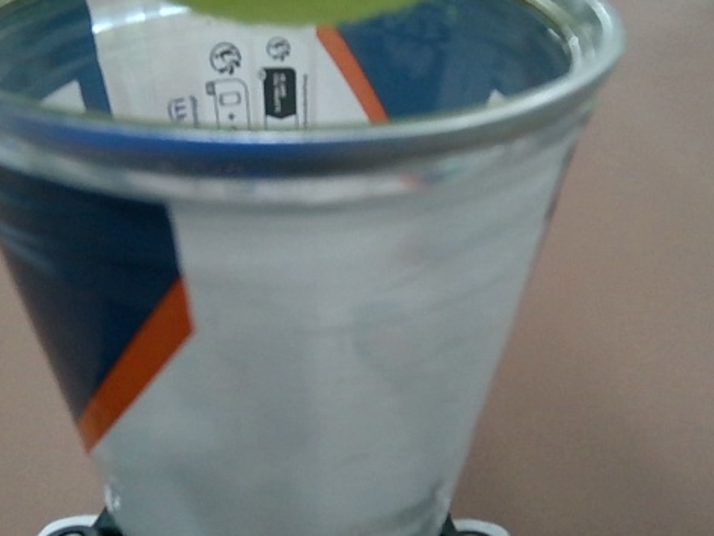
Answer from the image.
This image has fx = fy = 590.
How much farther from the camera is the spot at pixel 556,269 than the can seen at 283,325? Use millimetres. Answer: 273 mm
How much farther from the camera is the spot at pixel 666,274 than the spot at pixel 360,438? Use millimetres. Answer: 253 mm
How much farther from the camera is the spot at pixel 121,118 than the spot at pixel 224,260? Use millimetres. Answer: 55 mm
How much farther from the camera is the spot at pixel 698,20 than the spot at pixel 426,375? Use millimetres. Answer: 533 mm
how far is it the spot at pixel 121,118 to the can seen at 283,325
Use millimetres. Answer: 73 mm
